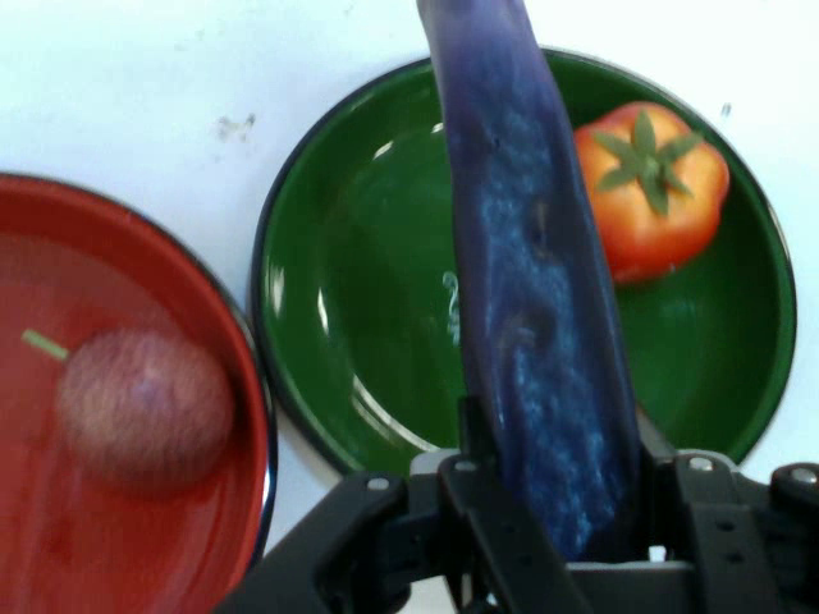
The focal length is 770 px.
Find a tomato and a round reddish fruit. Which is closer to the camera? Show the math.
Tomato: at (653, 187), depth: about 29.8 cm
Round reddish fruit: at (143, 402), depth: about 26.8 cm
Compare the depths: 26.8 < 29.8
Answer: round reddish fruit
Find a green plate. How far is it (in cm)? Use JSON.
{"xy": [346, 333], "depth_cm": 33.6}
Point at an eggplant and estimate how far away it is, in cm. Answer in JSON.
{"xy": [538, 319], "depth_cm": 16.1}
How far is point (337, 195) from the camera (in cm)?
34.4
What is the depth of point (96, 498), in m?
0.312
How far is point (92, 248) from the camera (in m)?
0.330
